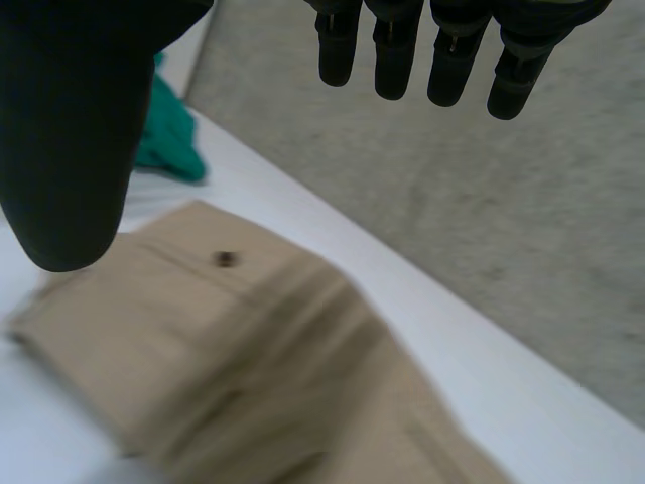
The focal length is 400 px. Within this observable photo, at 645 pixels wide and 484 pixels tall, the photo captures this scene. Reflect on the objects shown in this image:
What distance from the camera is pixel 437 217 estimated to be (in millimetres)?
699

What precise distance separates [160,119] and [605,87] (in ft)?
2.019

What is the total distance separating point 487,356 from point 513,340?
0.106 meters

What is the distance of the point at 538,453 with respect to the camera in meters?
0.459

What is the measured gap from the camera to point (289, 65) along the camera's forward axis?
800 millimetres

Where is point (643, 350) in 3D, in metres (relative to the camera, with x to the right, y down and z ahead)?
(0.477, 0.164, 0.578)

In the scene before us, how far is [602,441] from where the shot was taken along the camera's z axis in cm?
53.3

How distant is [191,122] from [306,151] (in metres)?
0.261

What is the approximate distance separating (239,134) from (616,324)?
30.61 inches

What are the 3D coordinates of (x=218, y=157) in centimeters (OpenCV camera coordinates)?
(-18.0, -14.5, 71.0)

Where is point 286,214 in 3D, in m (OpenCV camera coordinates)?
(-0.052, -0.039, 0.638)

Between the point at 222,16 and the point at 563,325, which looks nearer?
the point at 563,325

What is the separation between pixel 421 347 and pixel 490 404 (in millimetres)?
105

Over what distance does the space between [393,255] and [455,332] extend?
183 millimetres

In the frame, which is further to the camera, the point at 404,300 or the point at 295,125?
the point at 295,125

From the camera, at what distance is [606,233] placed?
580mm

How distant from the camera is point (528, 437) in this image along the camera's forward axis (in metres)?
0.475

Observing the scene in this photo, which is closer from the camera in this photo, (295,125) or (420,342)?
(420,342)

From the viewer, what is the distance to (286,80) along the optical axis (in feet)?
2.655

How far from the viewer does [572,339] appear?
62.1 cm

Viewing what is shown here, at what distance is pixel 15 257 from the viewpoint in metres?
0.319
